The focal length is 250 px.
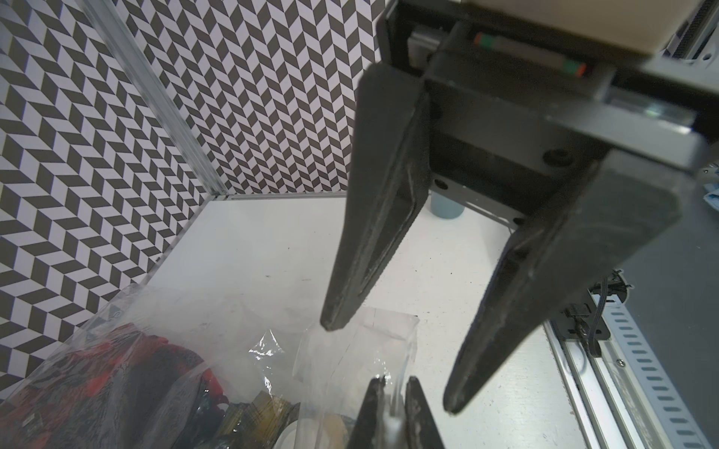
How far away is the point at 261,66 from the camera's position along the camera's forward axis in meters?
0.477

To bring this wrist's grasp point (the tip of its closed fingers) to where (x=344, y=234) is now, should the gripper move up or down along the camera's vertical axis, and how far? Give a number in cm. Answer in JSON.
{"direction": "up", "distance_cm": 5.0}

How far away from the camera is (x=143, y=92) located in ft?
1.598

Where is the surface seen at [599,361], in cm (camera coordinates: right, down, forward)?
(29.4, 15.6, 32.4)

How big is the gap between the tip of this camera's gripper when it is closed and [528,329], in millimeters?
56

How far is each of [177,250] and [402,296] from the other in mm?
477

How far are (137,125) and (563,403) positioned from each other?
80.5 cm

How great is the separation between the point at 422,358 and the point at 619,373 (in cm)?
24.3

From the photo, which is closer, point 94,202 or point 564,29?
point 564,29

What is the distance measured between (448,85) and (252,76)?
21.84 inches

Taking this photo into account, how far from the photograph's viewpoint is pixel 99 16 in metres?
0.412

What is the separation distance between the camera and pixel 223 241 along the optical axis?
1.759 ft

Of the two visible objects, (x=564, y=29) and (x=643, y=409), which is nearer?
(x=564, y=29)

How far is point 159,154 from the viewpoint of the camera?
52.5cm

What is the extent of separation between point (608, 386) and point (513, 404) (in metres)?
0.119

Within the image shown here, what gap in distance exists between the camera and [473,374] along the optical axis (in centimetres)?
7.7

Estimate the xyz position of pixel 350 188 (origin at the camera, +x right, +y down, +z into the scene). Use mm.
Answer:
(-6, -13, 77)

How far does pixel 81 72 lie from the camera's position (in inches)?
15.74

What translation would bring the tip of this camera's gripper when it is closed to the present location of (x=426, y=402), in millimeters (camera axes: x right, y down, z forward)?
(17, -2, -18)

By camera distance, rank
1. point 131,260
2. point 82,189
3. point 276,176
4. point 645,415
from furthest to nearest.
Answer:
point 276,176
point 131,260
point 82,189
point 645,415

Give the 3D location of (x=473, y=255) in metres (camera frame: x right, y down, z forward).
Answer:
(0.180, 0.038, 0.448)

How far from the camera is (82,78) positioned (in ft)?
1.313

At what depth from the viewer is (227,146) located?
23.83 inches

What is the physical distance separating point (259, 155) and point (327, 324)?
0.618 metres

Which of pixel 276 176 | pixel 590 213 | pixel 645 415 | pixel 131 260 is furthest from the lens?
pixel 276 176

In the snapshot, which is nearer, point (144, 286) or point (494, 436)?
point (494, 436)

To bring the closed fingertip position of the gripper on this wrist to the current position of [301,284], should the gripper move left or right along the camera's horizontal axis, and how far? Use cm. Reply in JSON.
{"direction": "left", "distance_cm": 12.4}
